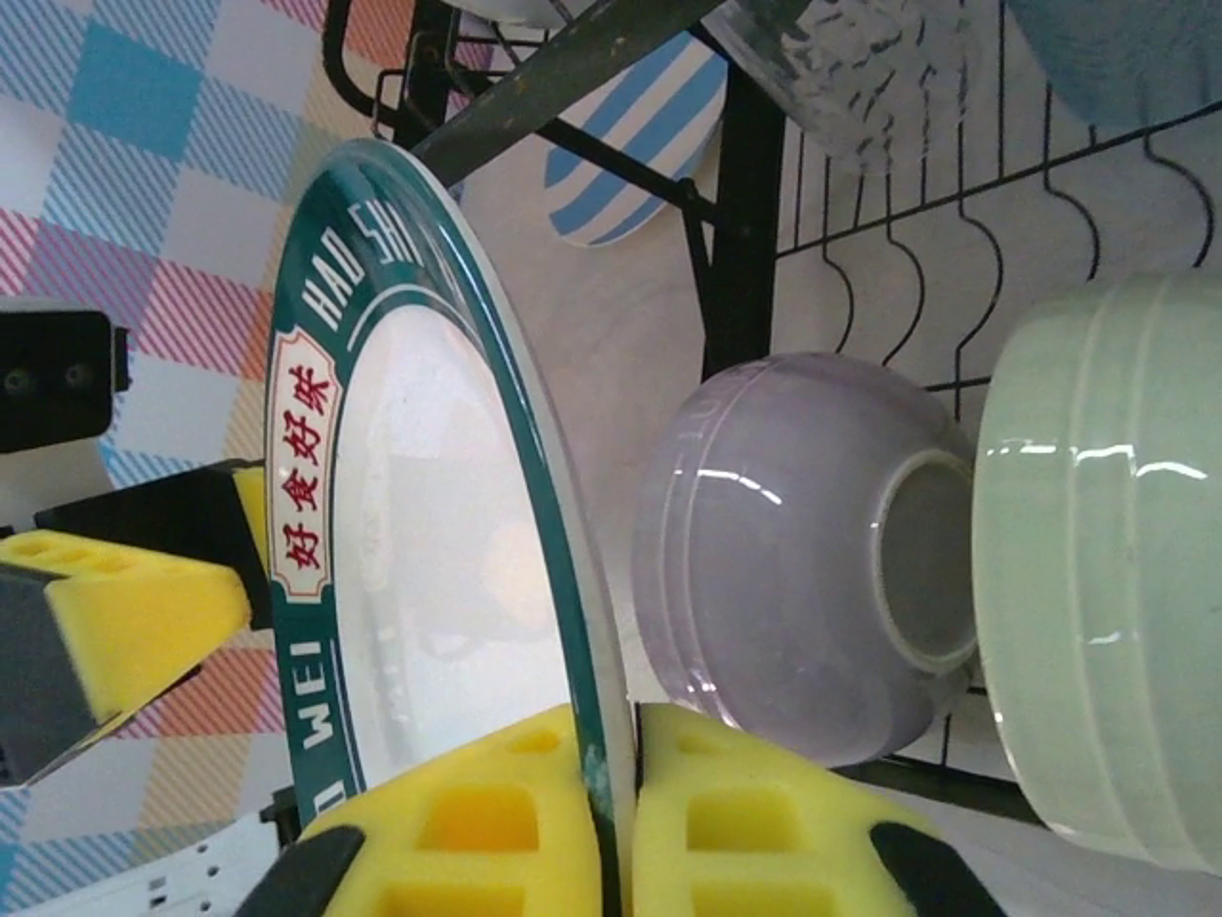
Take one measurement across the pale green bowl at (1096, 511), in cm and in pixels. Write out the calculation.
Real size ≈ 13.3 cm
Opposite edges: (1097, 285), (1097, 849)
Size in pixels = 849 - 285 = 564 px
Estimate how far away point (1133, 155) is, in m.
0.29
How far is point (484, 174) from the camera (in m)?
0.76
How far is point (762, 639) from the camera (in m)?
0.23
